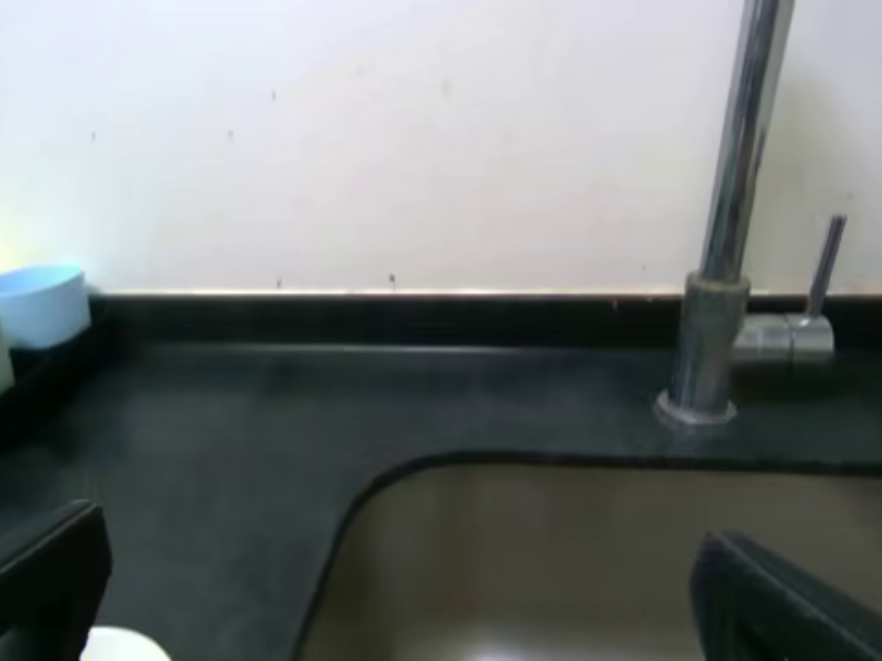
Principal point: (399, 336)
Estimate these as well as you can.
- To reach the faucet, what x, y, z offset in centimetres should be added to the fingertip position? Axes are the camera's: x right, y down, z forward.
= (19.2, -3.4, 25.8)
